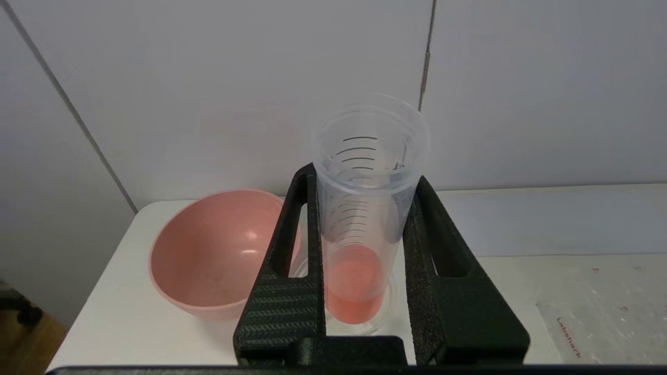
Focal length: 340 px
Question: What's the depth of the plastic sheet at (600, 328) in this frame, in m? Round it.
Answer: 0.32 m

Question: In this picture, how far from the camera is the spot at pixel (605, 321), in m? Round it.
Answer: 0.33 m

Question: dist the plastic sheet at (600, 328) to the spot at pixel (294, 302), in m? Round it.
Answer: 0.38 m

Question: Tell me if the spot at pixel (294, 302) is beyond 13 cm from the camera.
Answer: no

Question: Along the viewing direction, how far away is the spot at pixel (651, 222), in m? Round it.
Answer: 0.41 m

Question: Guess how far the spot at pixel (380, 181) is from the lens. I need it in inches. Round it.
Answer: 4 in

